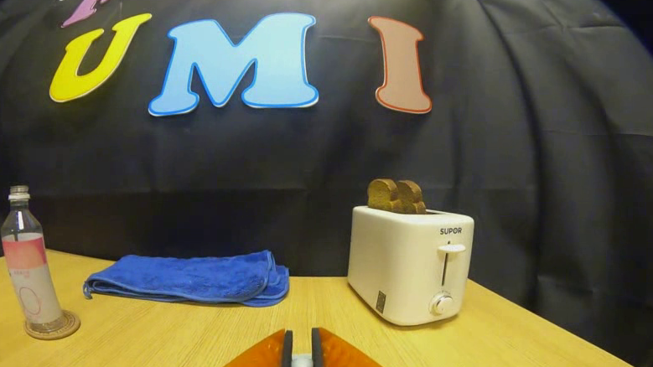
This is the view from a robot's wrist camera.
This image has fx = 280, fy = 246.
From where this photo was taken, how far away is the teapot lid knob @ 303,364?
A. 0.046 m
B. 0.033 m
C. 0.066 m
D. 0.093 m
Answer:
D.
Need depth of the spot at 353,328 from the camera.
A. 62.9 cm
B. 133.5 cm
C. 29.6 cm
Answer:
C.
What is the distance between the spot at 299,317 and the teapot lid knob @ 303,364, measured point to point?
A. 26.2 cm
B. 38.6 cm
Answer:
A.
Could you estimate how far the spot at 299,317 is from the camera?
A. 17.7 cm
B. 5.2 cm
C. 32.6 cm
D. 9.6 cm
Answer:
C.
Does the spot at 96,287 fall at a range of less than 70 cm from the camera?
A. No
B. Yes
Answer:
B.
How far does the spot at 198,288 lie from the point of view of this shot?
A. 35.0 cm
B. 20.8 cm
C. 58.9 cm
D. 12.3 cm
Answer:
A.
